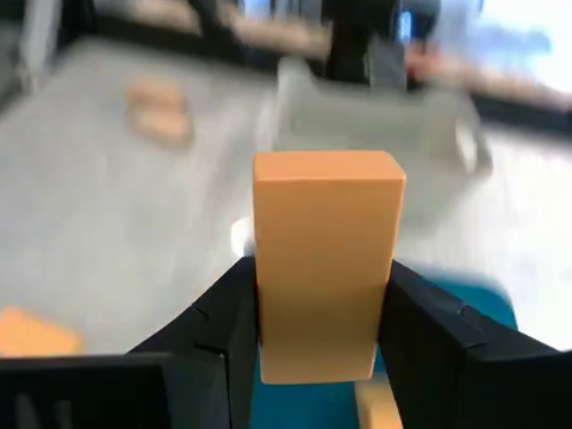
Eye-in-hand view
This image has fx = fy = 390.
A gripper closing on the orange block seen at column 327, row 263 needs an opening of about 29 millimetres.
